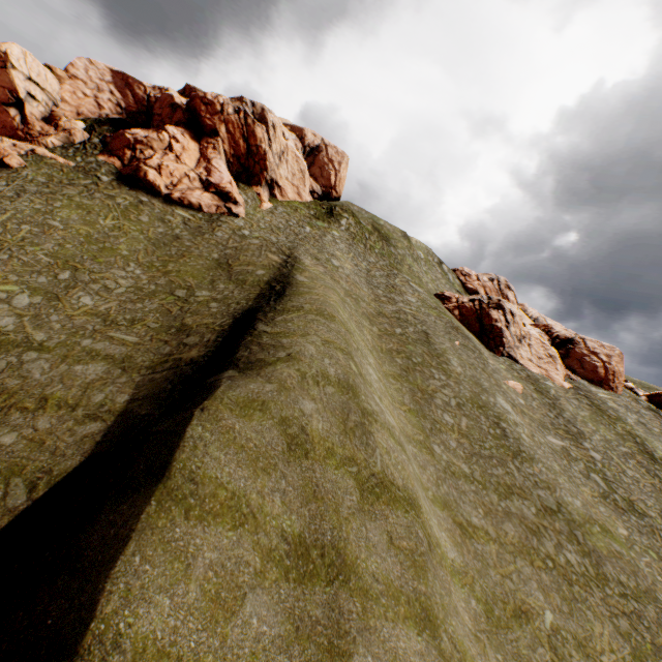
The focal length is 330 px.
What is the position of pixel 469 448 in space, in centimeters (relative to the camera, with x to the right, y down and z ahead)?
(896, 761, 2147)

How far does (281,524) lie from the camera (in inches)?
392

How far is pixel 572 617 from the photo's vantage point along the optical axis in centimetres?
1489

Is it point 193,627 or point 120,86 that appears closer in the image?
point 193,627

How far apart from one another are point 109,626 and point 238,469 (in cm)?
428

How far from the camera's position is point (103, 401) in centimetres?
1535

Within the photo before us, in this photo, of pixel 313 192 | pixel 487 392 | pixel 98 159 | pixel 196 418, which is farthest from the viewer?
pixel 313 192

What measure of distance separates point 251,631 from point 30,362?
1654 cm

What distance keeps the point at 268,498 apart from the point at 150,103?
166ft

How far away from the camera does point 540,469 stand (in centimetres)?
2223

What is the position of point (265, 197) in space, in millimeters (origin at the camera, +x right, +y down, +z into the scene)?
(-8688, -17718, 43781)

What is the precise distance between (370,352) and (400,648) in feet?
56.1

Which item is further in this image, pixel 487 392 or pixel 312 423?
pixel 487 392

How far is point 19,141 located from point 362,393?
1700 inches

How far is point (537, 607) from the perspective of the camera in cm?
1442

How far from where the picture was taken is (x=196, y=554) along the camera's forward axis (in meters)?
8.31

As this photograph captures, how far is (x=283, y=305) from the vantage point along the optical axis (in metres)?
21.6

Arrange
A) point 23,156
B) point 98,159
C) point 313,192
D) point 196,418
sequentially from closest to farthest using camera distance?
point 196,418, point 23,156, point 98,159, point 313,192

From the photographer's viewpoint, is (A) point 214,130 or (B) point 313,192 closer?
(A) point 214,130

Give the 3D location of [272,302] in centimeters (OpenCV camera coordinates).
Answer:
(-391, -190, 2214)

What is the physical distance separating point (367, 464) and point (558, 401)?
29.6 meters

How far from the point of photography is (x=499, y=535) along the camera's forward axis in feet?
55.3

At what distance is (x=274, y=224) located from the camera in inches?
1554
